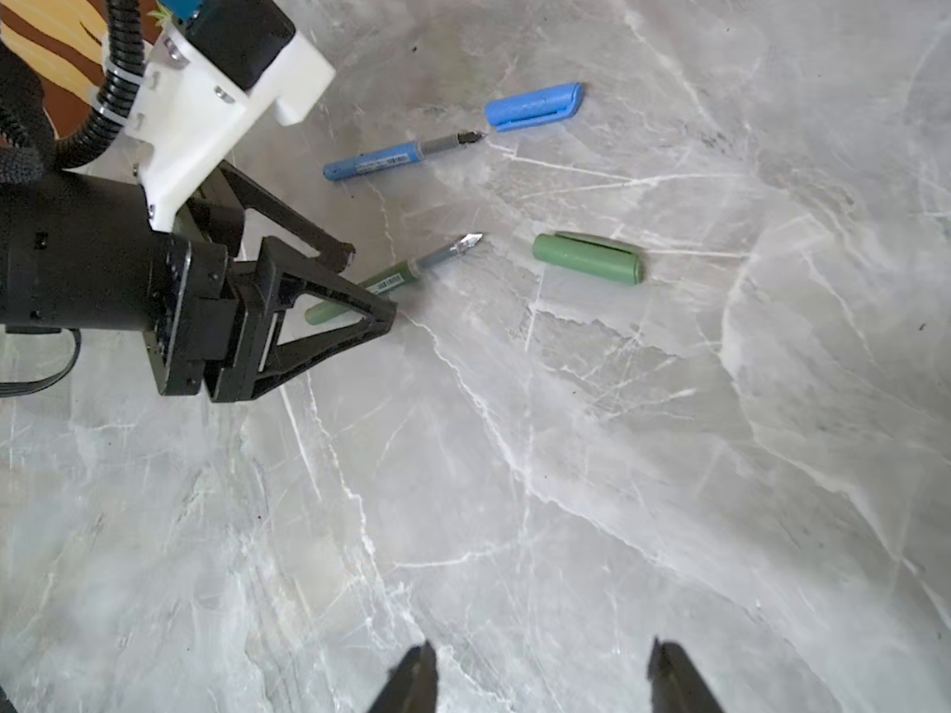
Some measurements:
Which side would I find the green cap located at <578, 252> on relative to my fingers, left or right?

right

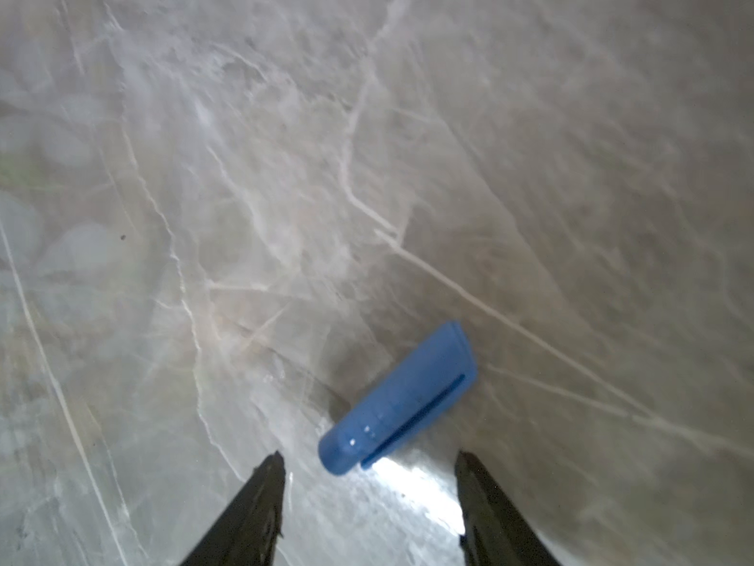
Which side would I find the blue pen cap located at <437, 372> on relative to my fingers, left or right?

right

